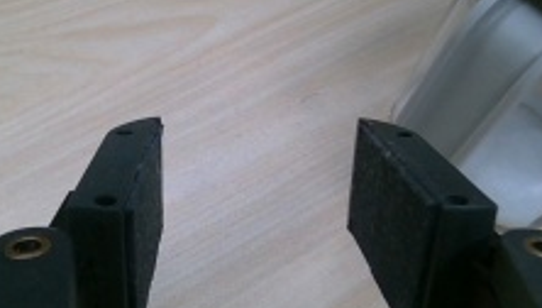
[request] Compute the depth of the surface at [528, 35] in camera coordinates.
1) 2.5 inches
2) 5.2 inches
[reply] 2
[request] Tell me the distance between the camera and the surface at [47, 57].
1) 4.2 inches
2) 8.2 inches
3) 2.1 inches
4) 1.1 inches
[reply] 2
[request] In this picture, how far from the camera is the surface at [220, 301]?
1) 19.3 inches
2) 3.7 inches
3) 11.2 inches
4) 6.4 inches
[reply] 4
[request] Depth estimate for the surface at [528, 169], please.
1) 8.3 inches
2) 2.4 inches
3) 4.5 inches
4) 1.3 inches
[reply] 1
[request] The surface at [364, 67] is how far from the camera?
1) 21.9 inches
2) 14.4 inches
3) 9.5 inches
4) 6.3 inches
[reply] 3
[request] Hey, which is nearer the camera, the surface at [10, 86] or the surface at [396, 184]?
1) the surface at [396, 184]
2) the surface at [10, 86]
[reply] 1
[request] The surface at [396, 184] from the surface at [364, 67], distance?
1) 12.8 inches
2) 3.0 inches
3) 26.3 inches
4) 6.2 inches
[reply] 4
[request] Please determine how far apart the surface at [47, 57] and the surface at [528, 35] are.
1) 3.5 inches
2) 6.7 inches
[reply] 2
